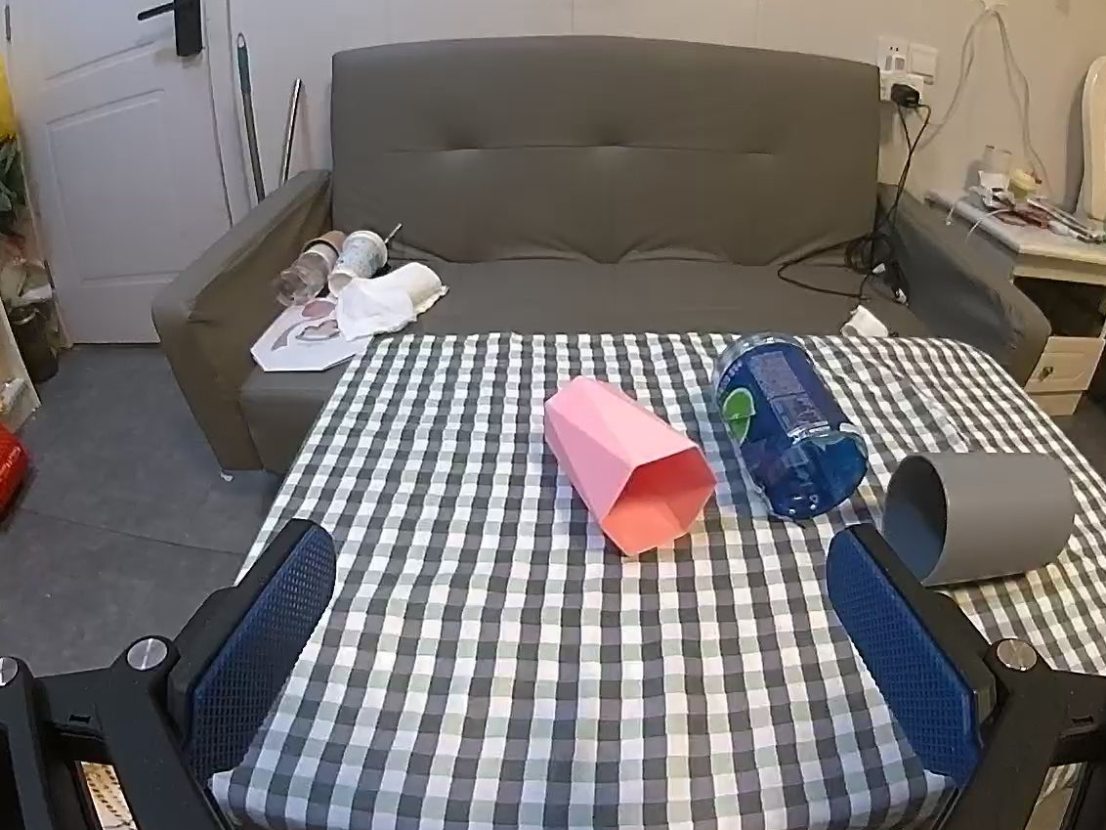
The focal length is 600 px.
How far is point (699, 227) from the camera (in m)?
1.18
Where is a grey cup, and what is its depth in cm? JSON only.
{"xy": [977, 515], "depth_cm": 23.6}
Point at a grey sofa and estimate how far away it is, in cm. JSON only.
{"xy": [602, 176], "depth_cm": 114.4}
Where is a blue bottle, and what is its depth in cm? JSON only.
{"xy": [786, 425], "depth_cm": 30.2}
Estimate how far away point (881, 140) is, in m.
1.18
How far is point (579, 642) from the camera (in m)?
0.25
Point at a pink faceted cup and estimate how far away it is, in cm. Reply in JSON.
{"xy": [630, 464], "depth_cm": 27.6}
